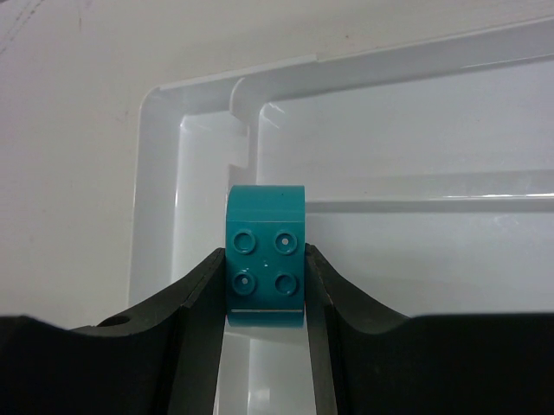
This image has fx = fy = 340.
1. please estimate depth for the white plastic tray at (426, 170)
Somewhere near 7.7 inches.
